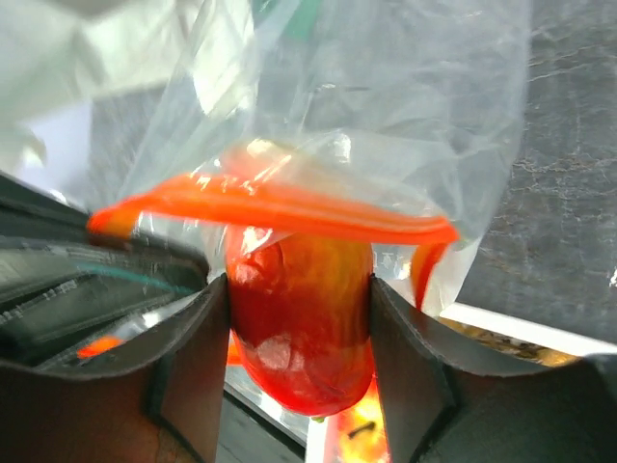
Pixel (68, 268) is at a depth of 11.7 centimetres.
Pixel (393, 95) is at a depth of 31.4 centimetres.
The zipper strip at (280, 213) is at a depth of 11.3 centimetres.
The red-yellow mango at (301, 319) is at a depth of 12.5 centimetres.
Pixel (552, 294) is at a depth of 25.6 centimetres.
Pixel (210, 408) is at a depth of 10.1 centimetres.
